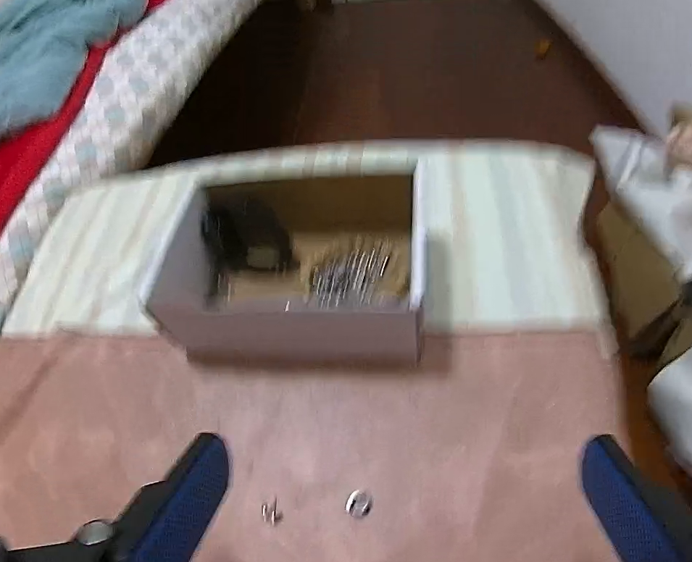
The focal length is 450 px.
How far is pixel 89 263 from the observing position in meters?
0.415

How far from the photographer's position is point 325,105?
133.0 cm

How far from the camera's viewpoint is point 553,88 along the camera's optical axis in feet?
4.147

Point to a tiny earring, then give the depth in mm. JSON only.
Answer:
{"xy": [271, 513], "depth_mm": 249}

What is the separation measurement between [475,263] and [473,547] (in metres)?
0.209

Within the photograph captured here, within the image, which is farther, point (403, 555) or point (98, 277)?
point (98, 277)

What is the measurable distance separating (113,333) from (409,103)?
1153mm

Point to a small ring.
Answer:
(359,503)

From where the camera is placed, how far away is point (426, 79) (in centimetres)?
135.7

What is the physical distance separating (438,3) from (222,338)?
6.962ft

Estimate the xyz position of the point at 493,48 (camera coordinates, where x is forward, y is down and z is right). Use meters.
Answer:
(1.471, -0.900, 0.530)

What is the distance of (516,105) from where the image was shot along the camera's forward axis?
1.214m

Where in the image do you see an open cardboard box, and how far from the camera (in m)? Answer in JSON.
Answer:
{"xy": [293, 321], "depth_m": 0.267}

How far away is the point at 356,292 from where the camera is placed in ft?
1.091

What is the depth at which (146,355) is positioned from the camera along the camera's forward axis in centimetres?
33.5

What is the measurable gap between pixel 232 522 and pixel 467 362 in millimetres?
189

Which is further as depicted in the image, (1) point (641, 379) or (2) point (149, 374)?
(1) point (641, 379)

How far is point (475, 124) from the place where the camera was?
1.173 meters

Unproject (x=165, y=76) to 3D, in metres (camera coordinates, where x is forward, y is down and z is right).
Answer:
(0.677, -0.357, -0.323)

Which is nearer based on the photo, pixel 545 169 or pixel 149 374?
pixel 149 374

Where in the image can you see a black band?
(246, 234)
